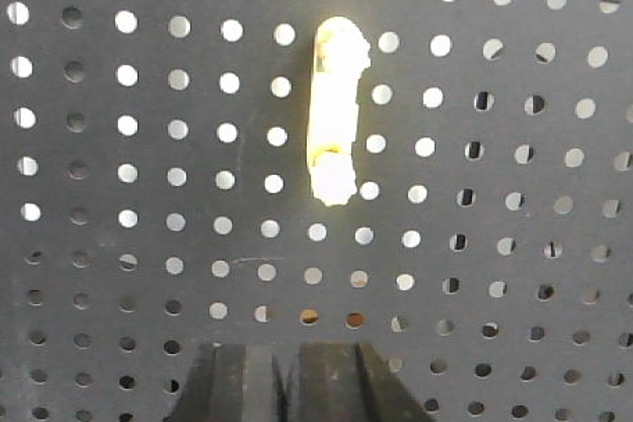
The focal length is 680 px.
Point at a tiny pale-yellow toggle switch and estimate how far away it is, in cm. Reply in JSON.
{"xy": [342, 58], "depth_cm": 20.7}
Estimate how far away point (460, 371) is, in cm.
25.1
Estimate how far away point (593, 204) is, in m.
0.23
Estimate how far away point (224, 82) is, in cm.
21.9
